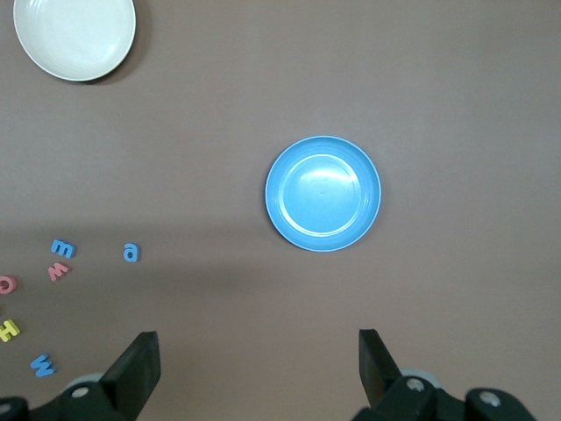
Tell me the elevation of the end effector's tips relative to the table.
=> 443 mm.
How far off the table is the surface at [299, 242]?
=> 18 mm.
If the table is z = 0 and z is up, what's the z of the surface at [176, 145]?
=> 0 mm.
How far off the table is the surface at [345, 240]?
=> 17 mm.
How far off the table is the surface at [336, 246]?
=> 21 mm.
